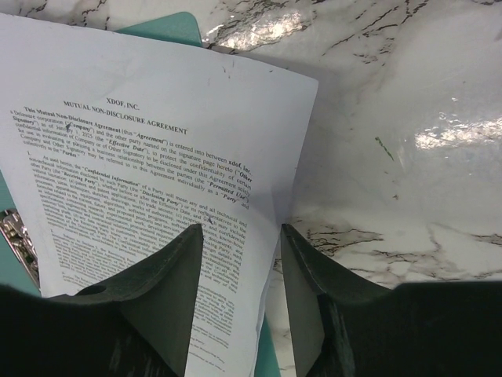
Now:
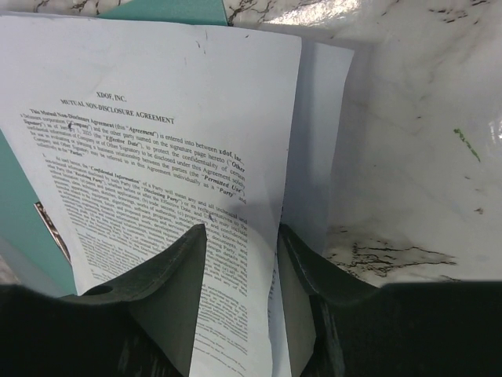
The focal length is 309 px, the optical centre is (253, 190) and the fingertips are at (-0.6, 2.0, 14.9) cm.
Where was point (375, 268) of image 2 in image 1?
[325, 249]
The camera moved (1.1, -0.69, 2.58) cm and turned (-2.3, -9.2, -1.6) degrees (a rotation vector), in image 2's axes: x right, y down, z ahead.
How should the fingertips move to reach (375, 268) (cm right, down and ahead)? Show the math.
Match in image 1: (325, 249)
Lens distortion: small
Corrected for the turn = (325, 249) rotated by (2.3, 9.2, 1.6) degrees = (377, 242)
Shift in y = 242 - 268 = -26 px
Pixels from centre = 242 - 190 = 52 px
Depth = (focal length * move down - pixels from centre * move ahead) / shift = (309 * (-0.69) - 52 * 2.58) / (-26) = (-213.21 - 134.16) / (-26) = -347.37 / (-26) = 13.4 cm
Right of the camera = (x - centre x) * depth / focal length = (375 - 253) * 13.4 / 309 = 5.3 cm
Down from the camera = (y - centre y) * depth / focal length = (268 - 190) * 13.4 / 309 = 3.4 cm
From the fingertips = (right, down, depth) - fingertips = (5.3, 3.4, 13.4) - (-0.6, 2.0, 14.9) = (5.9, 1.4, -1.5) cm
If I closed now, would that point be between the fingertips? no
